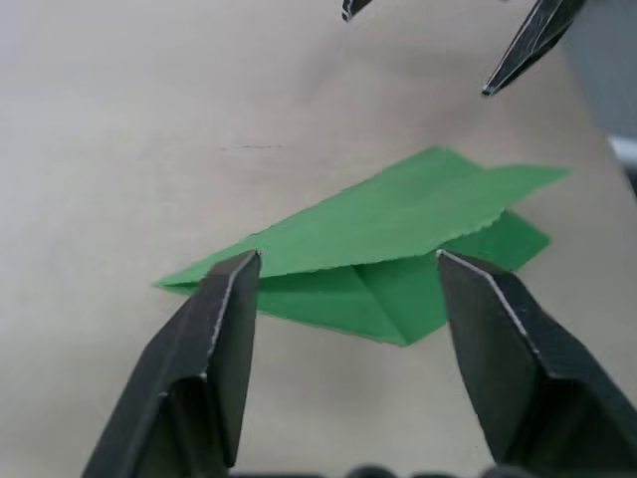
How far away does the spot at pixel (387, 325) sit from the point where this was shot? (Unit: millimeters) The camera is 146 millimeters from the spot at pixel (387, 325).
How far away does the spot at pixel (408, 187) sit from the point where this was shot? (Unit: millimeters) The camera is 180 millimeters from the spot at pixel (408, 187).
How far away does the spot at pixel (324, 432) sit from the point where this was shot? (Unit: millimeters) The camera is 126 millimeters from the spot at pixel (324, 432).
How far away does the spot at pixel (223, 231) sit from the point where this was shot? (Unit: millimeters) The camera is 167 millimeters from the spot at pixel (223, 231).
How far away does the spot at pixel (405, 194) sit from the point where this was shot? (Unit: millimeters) The camera is 177 millimeters from the spot at pixel (405, 194).
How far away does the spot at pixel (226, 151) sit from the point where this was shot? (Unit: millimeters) The camera is 190 millimeters from the spot at pixel (226, 151).
